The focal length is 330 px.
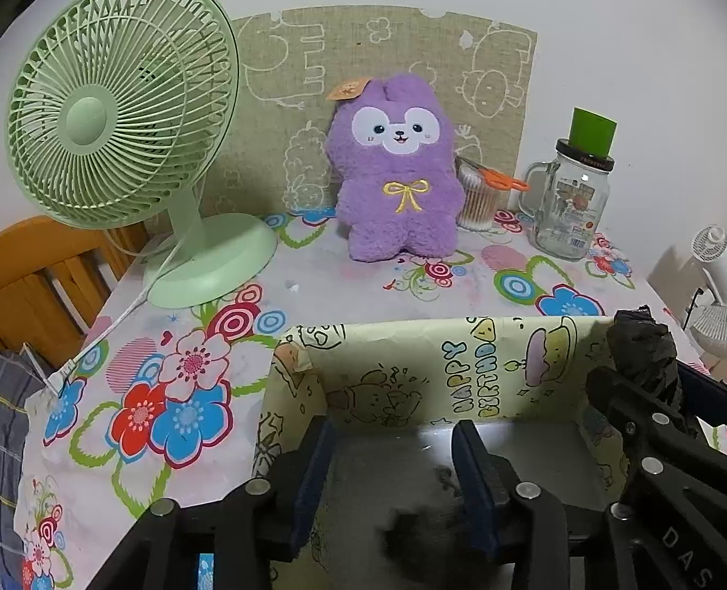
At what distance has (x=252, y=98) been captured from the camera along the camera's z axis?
1.119ft

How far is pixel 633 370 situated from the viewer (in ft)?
0.327

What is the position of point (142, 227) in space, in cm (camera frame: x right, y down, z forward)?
(-34.1, -11.6, 42.1)

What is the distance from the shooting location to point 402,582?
0.396 feet

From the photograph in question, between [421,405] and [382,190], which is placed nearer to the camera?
[421,405]

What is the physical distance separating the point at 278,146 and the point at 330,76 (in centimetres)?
11.1

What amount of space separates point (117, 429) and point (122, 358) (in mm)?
80

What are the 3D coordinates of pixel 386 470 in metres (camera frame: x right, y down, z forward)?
(0.012, 0.100, 0.170)

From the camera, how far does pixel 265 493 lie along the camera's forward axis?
0.226ft

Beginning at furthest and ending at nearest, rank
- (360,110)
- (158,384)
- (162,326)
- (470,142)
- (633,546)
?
(470,142)
(360,110)
(162,326)
(158,384)
(633,546)

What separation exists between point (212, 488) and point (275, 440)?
4.67 inches

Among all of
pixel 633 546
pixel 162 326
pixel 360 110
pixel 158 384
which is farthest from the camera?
pixel 360 110

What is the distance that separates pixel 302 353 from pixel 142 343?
0.760 feet

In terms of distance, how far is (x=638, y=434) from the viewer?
72 mm

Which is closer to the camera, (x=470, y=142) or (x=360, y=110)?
(x=360, y=110)

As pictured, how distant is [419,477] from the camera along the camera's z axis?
165 mm

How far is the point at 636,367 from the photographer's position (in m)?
0.099

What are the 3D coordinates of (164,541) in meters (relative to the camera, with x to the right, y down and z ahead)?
(-0.047, 0.052, 0.048)

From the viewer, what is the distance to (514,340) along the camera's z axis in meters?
0.139

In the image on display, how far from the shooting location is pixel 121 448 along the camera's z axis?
0.599ft

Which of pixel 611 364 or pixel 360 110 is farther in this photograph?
pixel 360 110

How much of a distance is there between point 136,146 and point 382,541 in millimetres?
293

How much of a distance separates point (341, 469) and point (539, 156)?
46.7 cm
